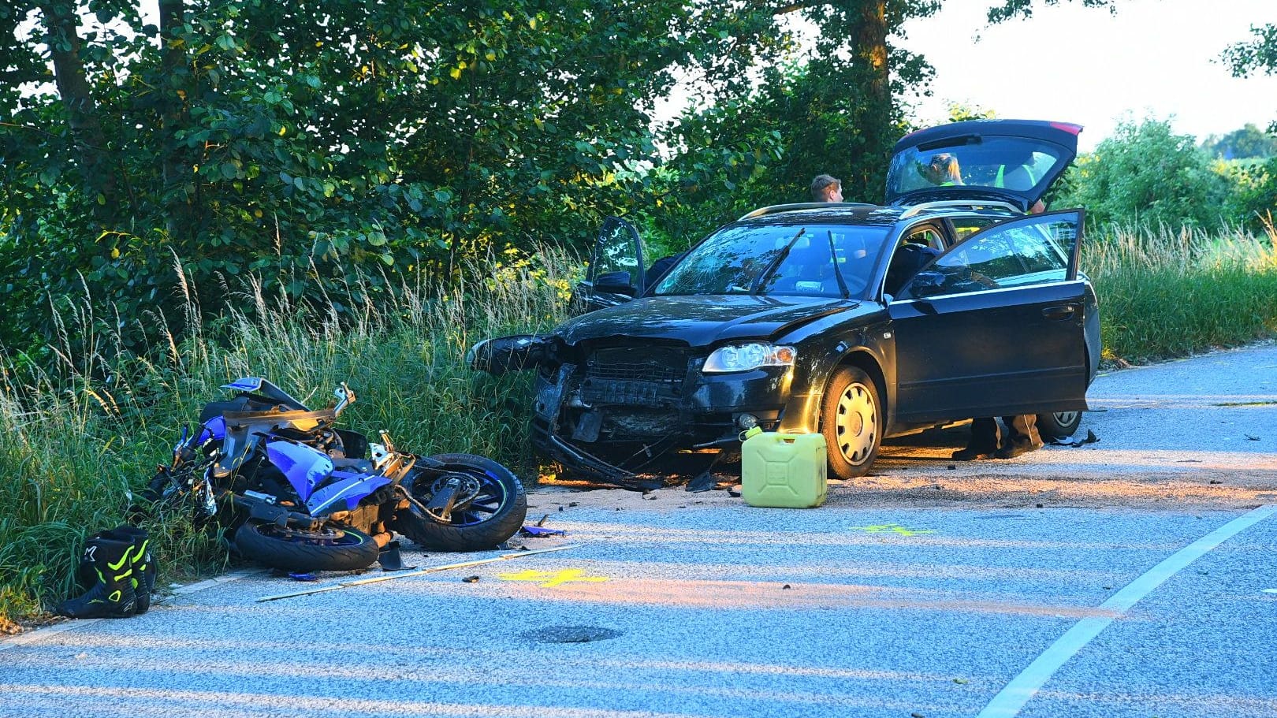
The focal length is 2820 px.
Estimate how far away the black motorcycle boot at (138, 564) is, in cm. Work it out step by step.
Edges: (121, 526), (147, 610)
Physical size ≈ 38.6 cm
Apparent size = √((147 - 121)² + (610 - 526)²) = 88 px
Depth = focal length · physical size / apparent size = 2820 · 38.6 / 88 = 1237.0 cm
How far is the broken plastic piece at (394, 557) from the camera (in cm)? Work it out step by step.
Edges: (391, 540), (410, 569)
Physical size ≈ 17.3 cm
Apparent size = √((410 - 391)² + (569 - 540)²) = 35 px
Depth = focal length · physical size / apparent size = 2820 · 17.3 / 35 = 1393.9 cm
